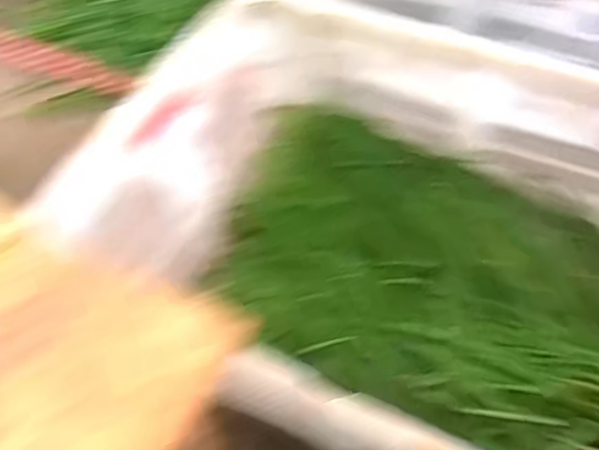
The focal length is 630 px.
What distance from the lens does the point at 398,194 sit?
2.746 feet

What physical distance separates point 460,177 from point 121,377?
0.581m

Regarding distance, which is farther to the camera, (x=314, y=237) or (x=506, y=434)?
(x=314, y=237)

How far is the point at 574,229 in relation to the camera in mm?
838

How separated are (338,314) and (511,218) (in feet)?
0.851

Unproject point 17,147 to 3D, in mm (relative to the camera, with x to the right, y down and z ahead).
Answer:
(-528, -149, 1244)

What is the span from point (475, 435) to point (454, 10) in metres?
0.634

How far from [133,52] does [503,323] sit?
3.169ft

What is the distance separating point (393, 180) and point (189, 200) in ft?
0.896

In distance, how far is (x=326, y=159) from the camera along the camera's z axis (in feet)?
2.807

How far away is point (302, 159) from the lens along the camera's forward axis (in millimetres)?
861

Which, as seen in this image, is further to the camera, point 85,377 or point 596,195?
point 596,195

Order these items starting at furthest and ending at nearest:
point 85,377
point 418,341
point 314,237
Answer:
point 314,237
point 418,341
point 85,377

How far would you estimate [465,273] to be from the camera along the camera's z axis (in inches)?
30.35

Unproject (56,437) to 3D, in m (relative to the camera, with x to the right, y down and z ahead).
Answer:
(-0.127, 0.111, 0.364)

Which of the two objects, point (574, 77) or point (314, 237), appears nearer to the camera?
point (574, 77)

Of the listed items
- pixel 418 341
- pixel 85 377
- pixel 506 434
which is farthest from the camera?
pixel 418 341

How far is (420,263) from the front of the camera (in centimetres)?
78.4

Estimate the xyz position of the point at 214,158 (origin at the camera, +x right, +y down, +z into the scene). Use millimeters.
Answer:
(-116, -94, 886)

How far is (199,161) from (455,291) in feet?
1.242

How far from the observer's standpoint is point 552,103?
74.6cm

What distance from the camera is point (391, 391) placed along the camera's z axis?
718 mm

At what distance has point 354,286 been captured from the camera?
75.4 centimetres
